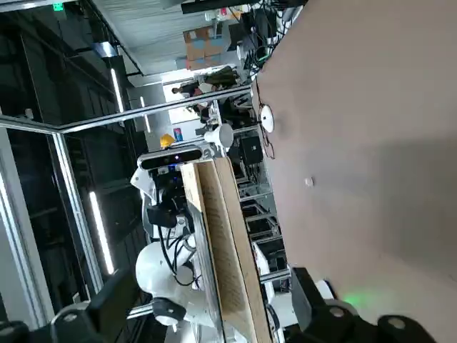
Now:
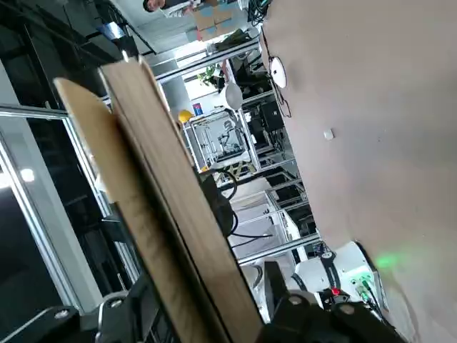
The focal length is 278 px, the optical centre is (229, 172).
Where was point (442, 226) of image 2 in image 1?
[399, 272]
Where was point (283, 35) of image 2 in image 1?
[275, 89]
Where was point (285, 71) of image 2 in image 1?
[273, 118]
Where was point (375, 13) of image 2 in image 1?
[357, 98]
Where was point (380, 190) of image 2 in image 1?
[351, 236]
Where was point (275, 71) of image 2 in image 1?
[264, 117]
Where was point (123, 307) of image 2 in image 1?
on the gripper
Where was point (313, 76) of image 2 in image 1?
[300, 129]
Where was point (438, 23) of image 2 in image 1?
[402, 120]
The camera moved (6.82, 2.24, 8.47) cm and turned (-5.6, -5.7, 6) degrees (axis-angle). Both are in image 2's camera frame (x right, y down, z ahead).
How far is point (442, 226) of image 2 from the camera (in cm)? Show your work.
In image 1: (399, 272)
Lens distortion: small
With the camera's turn undone = (399, 272) rotated by (5.6, 5.7, -6) degrees = (443, 228)
Parallax in y = 228 - 226 = 2 px, too small to triangulate
Estimated depth ≈ 50.3 cm
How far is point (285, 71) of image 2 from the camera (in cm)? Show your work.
In image 1: (273, 118)
Lens distortion: small
With the camera's turn undone = (273, 118) rotated by (5.6, 5.7, -6) degrees = (296, 82)
Parallax in x = 296 - 285 = 11 px
Pixels from centre = 296 - 229 = 67 px
Depth = (focal length * move right - pixels from centre * move ahead) / parallax = (278 * 6.82 - 67 * 8.47) / 11 = (1895.96 - 567.49) / 11 = 1328.47 / 11 = 120.8 cm
